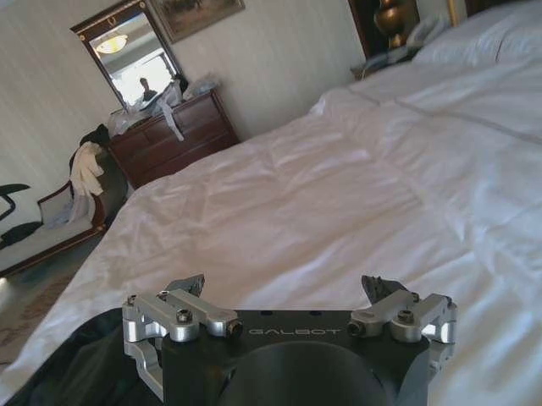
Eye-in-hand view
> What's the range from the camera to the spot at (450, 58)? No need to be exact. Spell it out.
One hundred forty-four centimetres.
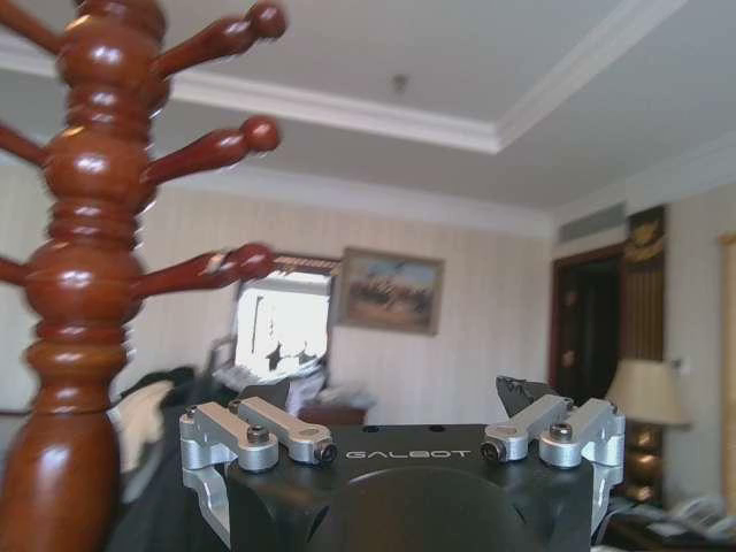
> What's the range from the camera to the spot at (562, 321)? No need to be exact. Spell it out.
Three hundred sixty-nine centimetres.
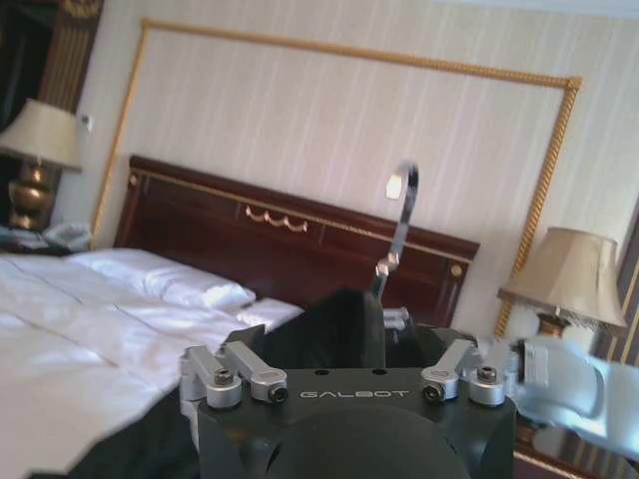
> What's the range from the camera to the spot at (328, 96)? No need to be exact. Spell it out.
Two hundred four centimetres.
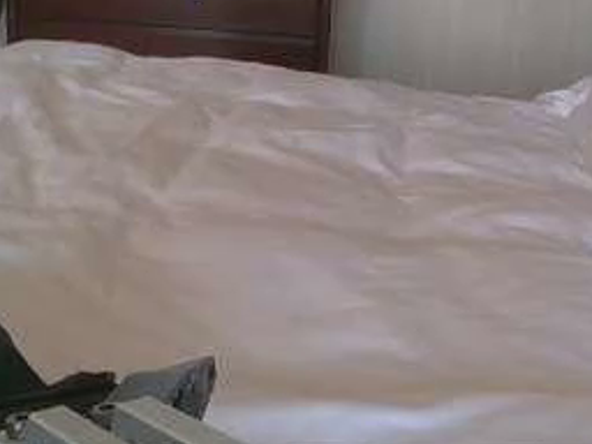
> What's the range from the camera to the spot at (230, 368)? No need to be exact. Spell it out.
Seventy centimetres.
